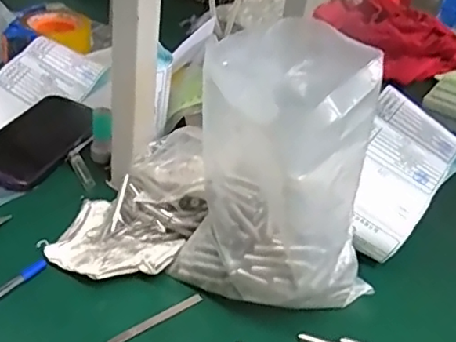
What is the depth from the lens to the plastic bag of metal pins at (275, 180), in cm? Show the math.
Edges: (289, 16), (289, 308)
Actual span parallel to the image plane ≈ 22.5 cm
Span in the image = 308 - 16 = 292 px
Focal length ≈ 580 px
Distance = focal length × actual span / span in the image = 580 × 22.5 / 292 = 44.7 cm
